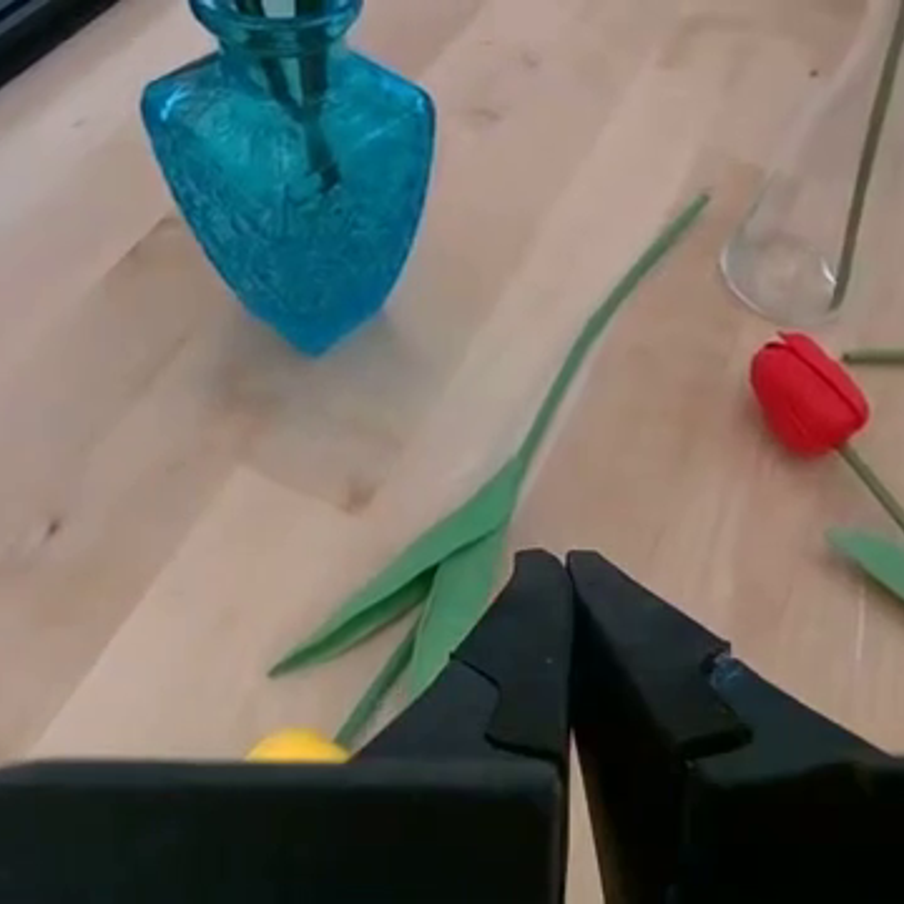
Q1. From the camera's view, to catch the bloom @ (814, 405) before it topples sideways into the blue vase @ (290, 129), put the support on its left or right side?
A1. left

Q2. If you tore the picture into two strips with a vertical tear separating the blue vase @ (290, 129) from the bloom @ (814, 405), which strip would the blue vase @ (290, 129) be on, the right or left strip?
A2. left

